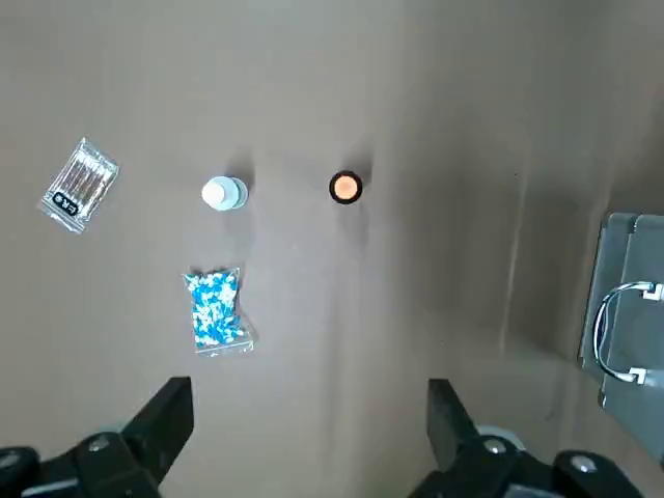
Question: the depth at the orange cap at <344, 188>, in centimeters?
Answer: 50.6 centimeters

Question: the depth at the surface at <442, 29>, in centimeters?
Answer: 56.4 centimeters

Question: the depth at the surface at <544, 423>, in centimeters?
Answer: 65.5 centimeters

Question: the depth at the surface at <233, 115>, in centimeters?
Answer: 58.8 centimeters

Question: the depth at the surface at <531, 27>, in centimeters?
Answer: 56.2 centimeters

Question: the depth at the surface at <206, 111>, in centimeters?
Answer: 58.8 centimeters

